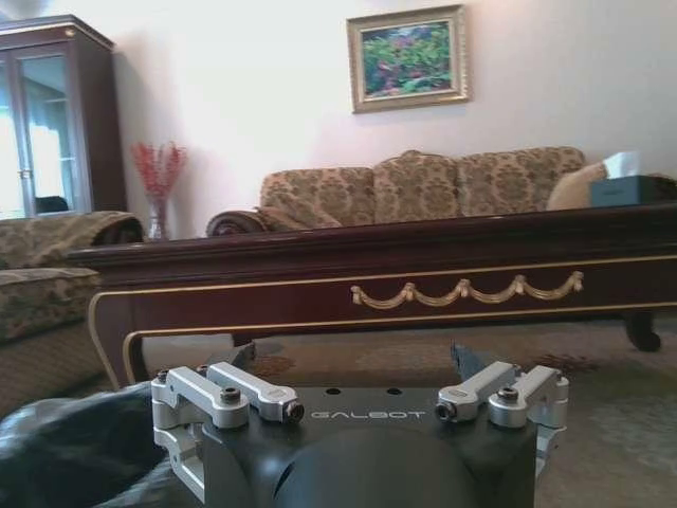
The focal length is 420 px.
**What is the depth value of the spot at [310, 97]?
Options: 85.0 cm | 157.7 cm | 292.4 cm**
292.4 cm

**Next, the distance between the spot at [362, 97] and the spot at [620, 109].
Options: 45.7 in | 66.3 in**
66.3 in

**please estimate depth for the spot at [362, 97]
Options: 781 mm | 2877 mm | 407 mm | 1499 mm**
2877 mm

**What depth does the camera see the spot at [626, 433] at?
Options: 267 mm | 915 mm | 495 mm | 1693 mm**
915 mm

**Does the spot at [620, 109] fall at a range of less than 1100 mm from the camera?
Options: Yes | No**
No

